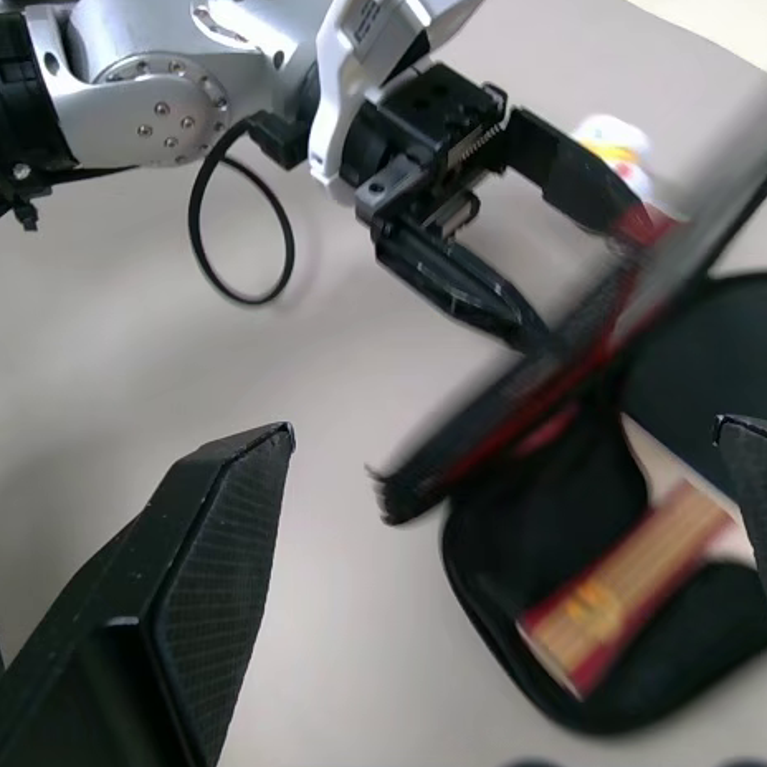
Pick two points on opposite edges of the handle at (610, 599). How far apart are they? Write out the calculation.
True size: about 10.1 cm
Endpoints: (544, 666), (714, 496)
Size in the image = sqrt((714 - 544)^2 + (666 - 496)^2) = 240 px
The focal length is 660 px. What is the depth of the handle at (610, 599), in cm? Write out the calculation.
Distance = focal length * true size / size in the image = 660 * 10.1 / 240 = 27.8 cm
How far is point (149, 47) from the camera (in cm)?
23.2
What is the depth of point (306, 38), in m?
0.25
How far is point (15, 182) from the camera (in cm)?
25.0
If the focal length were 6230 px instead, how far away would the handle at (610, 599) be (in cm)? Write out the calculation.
Distance = focal length * true size / size in the image = 6230 * 10.1 / 240 = 262.2 cm
